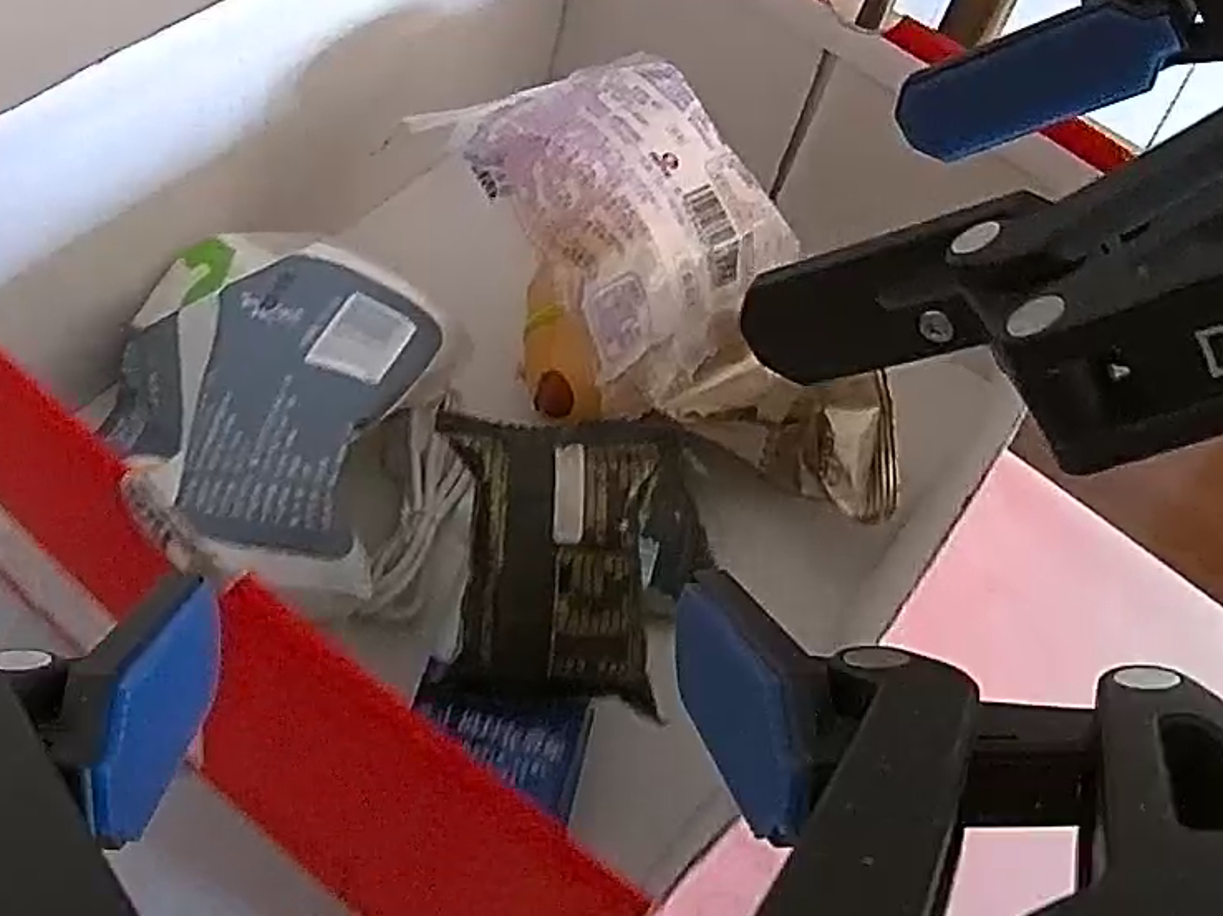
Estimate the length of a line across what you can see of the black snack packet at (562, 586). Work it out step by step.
Physical size ≈ 6.1 cm
Edge pixels: (555, 694), (574, 427)
Apparent size = √((574 − 555)² + (694 − 427)²) = 268 px
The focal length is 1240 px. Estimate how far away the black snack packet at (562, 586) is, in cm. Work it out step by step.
Depth = focal length × physical size / apparent size = 1240 × 6.1 / 268 = 28.2 cm
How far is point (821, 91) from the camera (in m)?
0.388
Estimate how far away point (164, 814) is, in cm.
27.3
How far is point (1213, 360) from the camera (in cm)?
11.1
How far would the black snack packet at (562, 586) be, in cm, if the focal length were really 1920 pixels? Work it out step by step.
Depth = focal length × physical size / apparent size = 1920 × 6.1 / 268 = 43.7 cm
